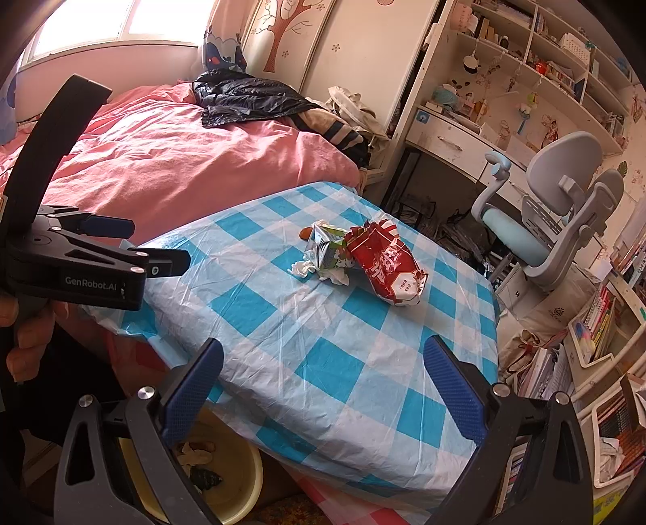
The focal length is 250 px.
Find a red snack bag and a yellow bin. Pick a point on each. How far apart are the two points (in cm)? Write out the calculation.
Red snack bag: at (395, 276), depth ≈ 31.4 cm
Yellow bin: at (236, 462), depth ≈ 38.4 cm
Gap across the image ≈ 48.0 cm
Depth gap = 38.4 − 31.4 = 7.0 cm
Straight-line distance = √(gap across the image² + depth gap²) = √(48.0² + 7.0²) = 48.5 cm
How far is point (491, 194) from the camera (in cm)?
64.9
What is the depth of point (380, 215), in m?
0.553
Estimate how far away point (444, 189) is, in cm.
147.5
